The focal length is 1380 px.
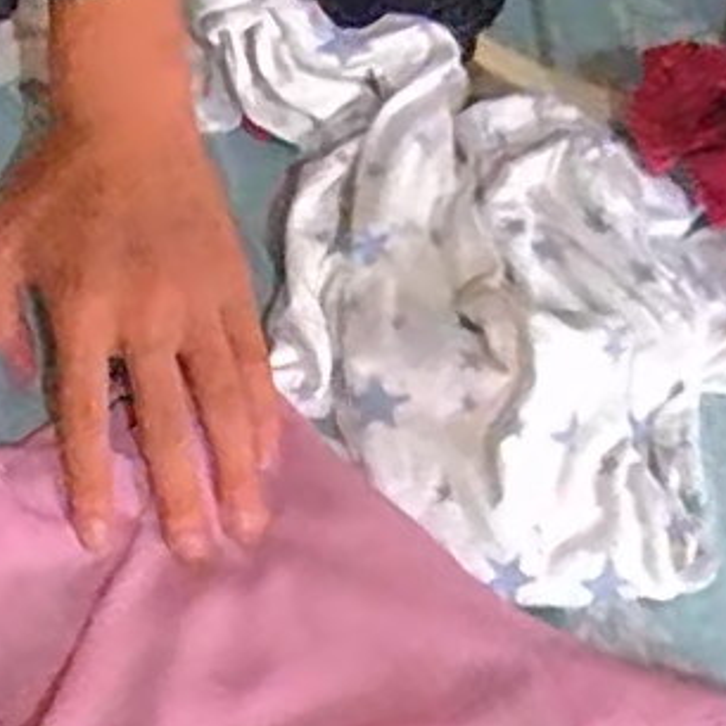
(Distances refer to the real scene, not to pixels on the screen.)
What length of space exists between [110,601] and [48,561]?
0.088 ft

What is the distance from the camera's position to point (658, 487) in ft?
1.804

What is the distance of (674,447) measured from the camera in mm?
566

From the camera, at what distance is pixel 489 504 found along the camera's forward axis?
0.518 metres

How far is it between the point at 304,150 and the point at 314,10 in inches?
2.54

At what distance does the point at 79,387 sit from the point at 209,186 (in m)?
0.096

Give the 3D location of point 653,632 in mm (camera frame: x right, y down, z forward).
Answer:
(108, 100, 548)

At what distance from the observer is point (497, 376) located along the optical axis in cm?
53.0

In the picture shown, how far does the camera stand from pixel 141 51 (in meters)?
0.510

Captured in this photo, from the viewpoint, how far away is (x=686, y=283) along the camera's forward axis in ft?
1.937

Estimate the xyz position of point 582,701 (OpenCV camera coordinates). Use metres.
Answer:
(0.075, 0.116, 0.506)

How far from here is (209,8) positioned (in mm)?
568

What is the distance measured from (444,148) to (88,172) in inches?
6.51

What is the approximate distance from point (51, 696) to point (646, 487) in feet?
0.772

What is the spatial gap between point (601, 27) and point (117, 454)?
13.07 inches

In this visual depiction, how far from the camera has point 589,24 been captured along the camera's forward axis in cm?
68.2

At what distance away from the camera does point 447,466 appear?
52.6cm

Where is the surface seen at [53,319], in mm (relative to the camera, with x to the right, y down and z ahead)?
(-117, -16, 511)
